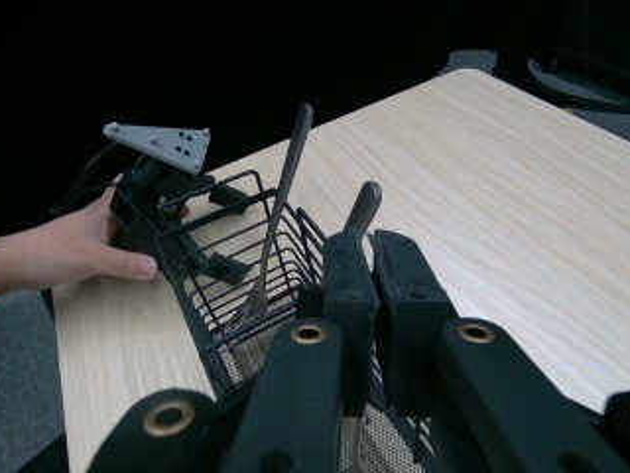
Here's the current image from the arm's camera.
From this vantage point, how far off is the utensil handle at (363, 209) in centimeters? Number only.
17.5
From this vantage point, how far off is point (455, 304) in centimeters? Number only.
34.8
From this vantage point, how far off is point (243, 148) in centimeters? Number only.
130.1
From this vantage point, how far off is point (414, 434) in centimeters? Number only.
26.6
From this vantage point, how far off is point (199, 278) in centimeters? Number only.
40.6
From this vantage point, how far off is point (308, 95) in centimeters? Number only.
131.3
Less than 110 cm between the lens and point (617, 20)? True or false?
False.
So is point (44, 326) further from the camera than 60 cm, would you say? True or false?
True.
